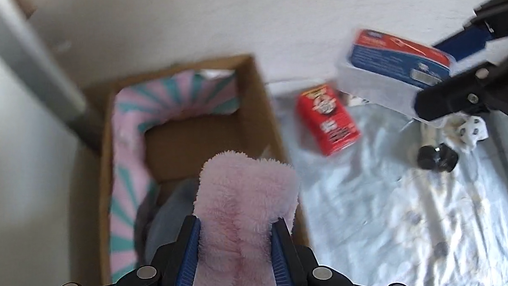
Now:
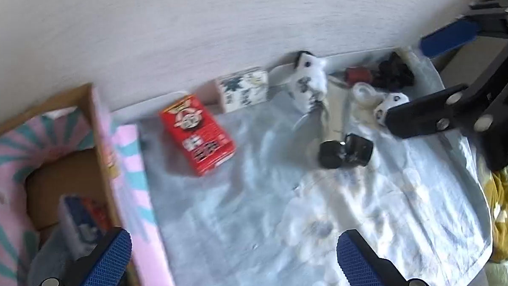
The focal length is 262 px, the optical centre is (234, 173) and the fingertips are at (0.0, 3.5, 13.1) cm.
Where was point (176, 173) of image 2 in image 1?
[308, 149]
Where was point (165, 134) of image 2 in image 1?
[297, 114]
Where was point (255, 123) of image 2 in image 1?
[371, 119]
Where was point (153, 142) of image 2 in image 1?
[287, 119]
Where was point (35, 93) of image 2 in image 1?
[184, 51]
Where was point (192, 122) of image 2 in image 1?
[328, 109]
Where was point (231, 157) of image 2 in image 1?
[352, 144]
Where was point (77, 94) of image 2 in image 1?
[237, 61]
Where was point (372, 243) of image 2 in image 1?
[447, 238]
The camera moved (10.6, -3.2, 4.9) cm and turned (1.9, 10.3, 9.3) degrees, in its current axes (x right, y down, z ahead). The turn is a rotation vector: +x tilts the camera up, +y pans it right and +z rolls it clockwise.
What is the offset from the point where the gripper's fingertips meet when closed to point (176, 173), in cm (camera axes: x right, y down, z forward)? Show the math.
Same point in image 1: (308, 149)
Lens distortion: small
Without the rotation = (308, 149) rotated by (-1.9, -10.3, -9.3) degrees = (255, 151)
Shift in x = 255 - 176 = 79 px
Pixels from centre = 255 - 234 = 21 px
Depth = (focal length * move right - pixels from centre * move ahead) / shift = (262 * 10.6 - 21 * 4.9) / 79 = (2777.2 - 102.9) / 79 = 2674.3 / 79 = 33.9 cm
Right of the camera = (x - centre x) * depth / focal length = (176 - 234) * 33.9 / 262 = -7.5 cm
Down from the camera = (y - centre y) * depth / focal length = (173 - 173) * 33.9 / 262 = 0.0 cm
Offset = (right, down, depth) - fingertips = (-7.5, 0.0, 33.9) - (0.0, 3.5, 13.1) = (-7.5, -3.5, 20.8) cm
Between the fingers? no
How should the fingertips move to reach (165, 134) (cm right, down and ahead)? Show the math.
Same point in image 1: (297, 114)
Lens distortion: too large to triangulate
Depth ~ 34.5 cm
Right of the camera ~ -9.4 cm
Down from the camera ~ -5.2 cm
Offset = (right, down, depth) - fingertips = (-9.4, -5.2, 34.5) - (0.0, 3.5, 13.1) = (-9.4, -8.7, 21.4) cm
Between the fingers? no
